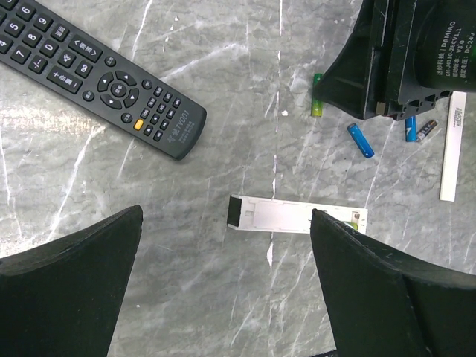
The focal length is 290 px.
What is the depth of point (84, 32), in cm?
20.0
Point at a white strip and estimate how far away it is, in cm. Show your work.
Location: (263, 215)
Opposite edges: (296, 233), (300, 202)
Apparent size = sqrt((300 - 296)**2 + (233 - 202)**2) = 31 px
Real size ~ 2.9 cm
Depth = focal length * real size / apparent size = 290 * 2.9 / 31 = 27.1 cm
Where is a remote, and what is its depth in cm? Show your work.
Location: (42, 44)
Opposite edges: (79, 104), (110, 49)
Apparent size = sqrt((110 - 79)**2 + (104 - 49)**2) = 63 px
Real size ~ 4.5 cm
Depth = focal length * real size / apparent size = 290 * 4.5 / 63 = 20.7 cm
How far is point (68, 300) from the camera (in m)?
0.086
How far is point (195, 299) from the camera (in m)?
0.257
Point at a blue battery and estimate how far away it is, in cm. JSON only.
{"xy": [352, 129], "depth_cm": 31.4}
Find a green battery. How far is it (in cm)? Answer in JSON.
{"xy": [316, 111], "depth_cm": 29.5}
